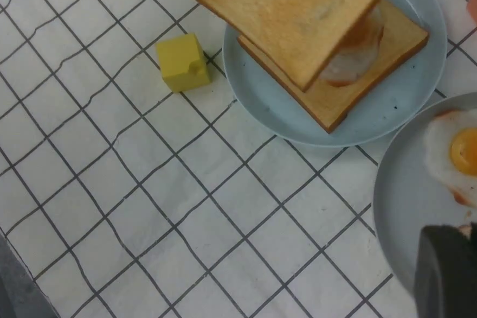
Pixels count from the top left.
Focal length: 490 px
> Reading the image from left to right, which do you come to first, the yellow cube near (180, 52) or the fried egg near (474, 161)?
the yellow cube
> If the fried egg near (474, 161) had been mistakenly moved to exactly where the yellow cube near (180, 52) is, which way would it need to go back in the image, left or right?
right
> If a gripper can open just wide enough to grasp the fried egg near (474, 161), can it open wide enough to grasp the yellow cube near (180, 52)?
yes
